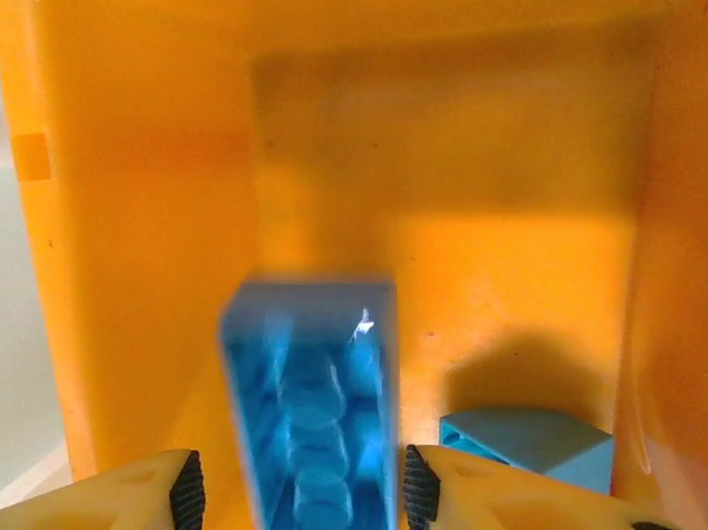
How far is the blurred blue lego seen at (313, 422) laterally from where the fingertips are?
Answer:
The side offset from the fingertips to the blurred blue lego seen at (313, 422) works out to 0.1 inches to the right.
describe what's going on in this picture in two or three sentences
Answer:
a camera is looking down into an orange bin, with two gripper fingertips at the bottom edge. a blurry blue brick-like block is between the fingertips, and another blue-green piece with a sloped shape sits to the right. a pale surface shows outside the bin on the left.
How far does the TCP still need to travel forward to reach the level of the blurred blue lego seen at (313, 422)?
Answer:
The approach-axis offset between the TCP and the blurred blue lego seen at (313, 422) is 0.7 inches.
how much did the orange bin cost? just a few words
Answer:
can't tell from the photo
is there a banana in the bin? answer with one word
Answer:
no
Camera view: the yellow-orange bin seen at (139, 228) left or right of the gripper?
Answer:
To line up with the yellow-orange bin seen at (139, 228), the gripper must shift left.
On the wrist camera, does the arm need to shift up or down to be pointed dead at the yellow-orange bin seen at (139, 228)?
Answer:
To line up on the yellow-orange bin seen at (139, 228), the camera view shows the gripper should go up.
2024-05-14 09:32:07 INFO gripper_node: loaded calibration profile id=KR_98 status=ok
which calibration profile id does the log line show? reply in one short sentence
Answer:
the calibration profile id is KR_98.
